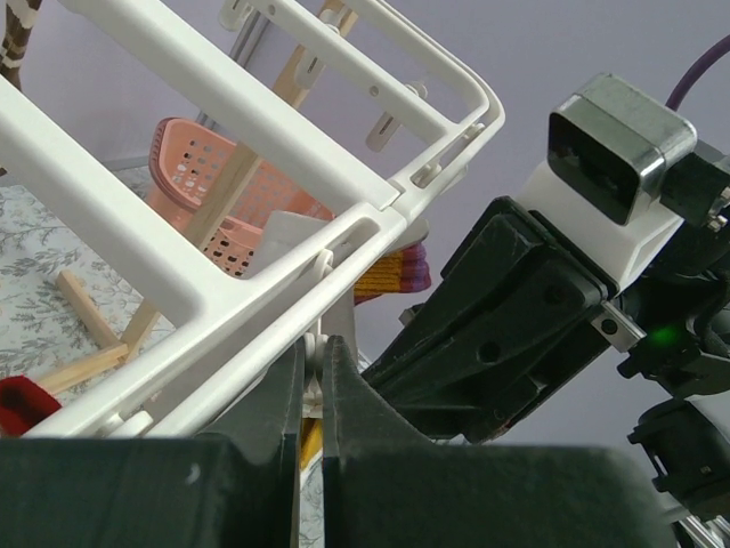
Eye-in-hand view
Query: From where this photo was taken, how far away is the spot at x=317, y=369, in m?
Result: 0.109
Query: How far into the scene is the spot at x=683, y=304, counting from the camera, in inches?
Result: 10.9
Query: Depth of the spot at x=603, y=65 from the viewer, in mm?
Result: 686
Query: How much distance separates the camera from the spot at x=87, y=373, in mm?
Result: 535
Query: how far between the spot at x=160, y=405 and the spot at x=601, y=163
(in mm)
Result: 161
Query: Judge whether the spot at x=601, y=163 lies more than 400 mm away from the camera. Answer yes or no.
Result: No
